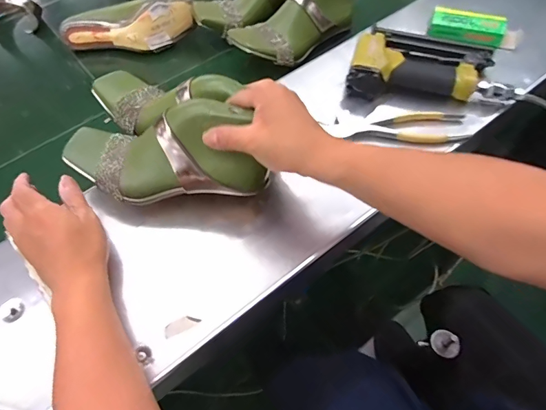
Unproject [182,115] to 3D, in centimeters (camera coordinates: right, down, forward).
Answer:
(-9.6, -9.4, 41.4)

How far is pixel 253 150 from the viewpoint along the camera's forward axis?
40.2 cm

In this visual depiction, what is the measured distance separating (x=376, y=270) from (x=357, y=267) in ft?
0.19

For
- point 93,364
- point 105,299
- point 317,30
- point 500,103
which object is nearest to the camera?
point 93,364

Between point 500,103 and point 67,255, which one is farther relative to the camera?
point 500,103

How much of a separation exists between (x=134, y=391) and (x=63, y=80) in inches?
21.21

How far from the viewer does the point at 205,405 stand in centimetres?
92.2

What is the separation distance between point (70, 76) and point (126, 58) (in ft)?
0.32

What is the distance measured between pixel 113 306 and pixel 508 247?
1.177ft

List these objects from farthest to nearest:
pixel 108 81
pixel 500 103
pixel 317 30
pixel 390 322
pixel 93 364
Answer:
pixel 390 322, pixel 317 30, pixel 500 103, pixel 108 81, pixel 93 364

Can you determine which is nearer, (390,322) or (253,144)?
(253,144)

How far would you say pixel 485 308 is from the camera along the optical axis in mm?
673

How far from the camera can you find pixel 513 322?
663mm

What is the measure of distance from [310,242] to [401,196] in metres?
0.19

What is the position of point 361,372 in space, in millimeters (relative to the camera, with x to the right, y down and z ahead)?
(133, 255, 641)

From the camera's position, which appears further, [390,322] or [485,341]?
[390,322]

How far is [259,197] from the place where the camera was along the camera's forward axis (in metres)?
0.53

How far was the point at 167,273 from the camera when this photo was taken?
0.52m

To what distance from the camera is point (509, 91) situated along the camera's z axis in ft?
1.88

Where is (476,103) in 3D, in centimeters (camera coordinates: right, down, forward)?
(28.7, -14.5, 59.6)

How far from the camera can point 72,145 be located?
1.526 feet

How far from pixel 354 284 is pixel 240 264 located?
77.1cm

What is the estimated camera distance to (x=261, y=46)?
0.63 m
